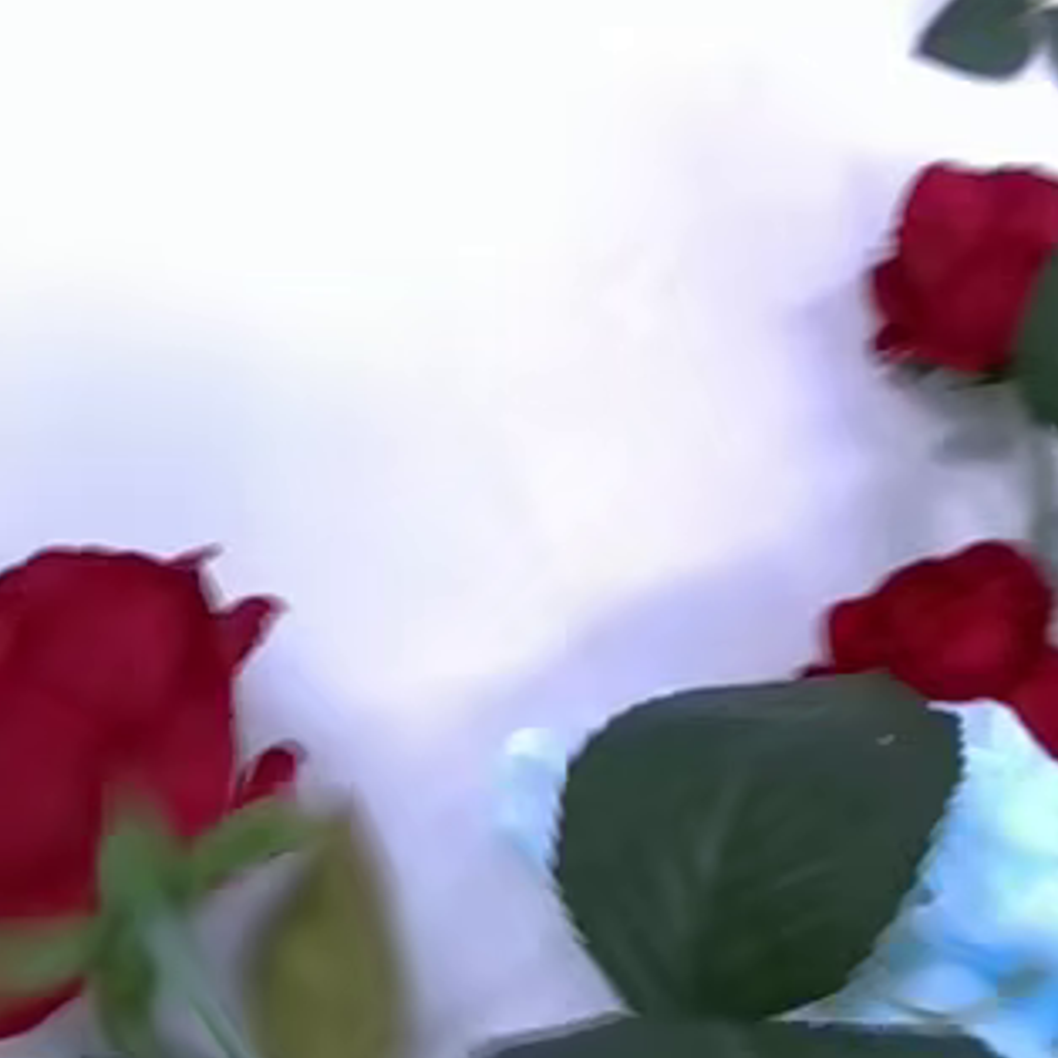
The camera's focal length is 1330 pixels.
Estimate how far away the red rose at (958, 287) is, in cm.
42.0
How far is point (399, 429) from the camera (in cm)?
35.8
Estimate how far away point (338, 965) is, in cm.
28.5
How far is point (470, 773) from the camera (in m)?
0.325
